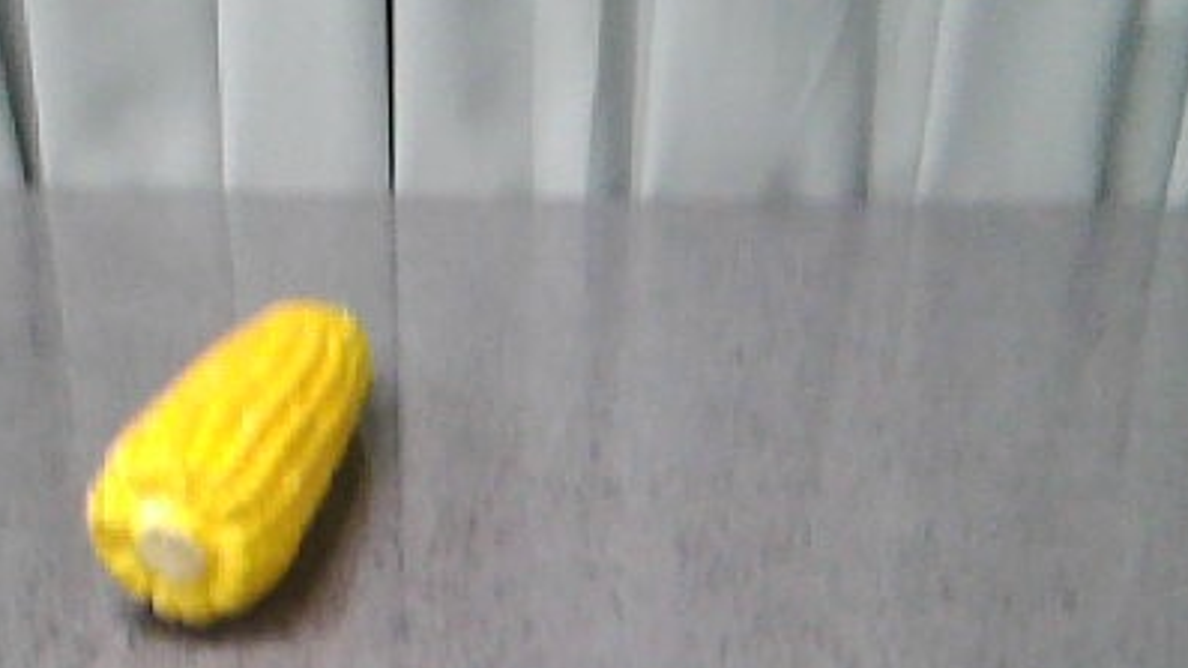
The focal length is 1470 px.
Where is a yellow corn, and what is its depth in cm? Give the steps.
Location: (213, 483)
Endpoints: (143, 408), (320, 496)
Apparent span = √((320 - 143)² + (496 - 408)²) = 198 px
True span ≈ 5.1 cm
Distance = focal length × true span / apparent span = 1470 × 5.1 / 198 = 37.9 cm
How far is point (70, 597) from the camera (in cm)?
38.0
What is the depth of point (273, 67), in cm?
75.9
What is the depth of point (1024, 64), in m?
0.718
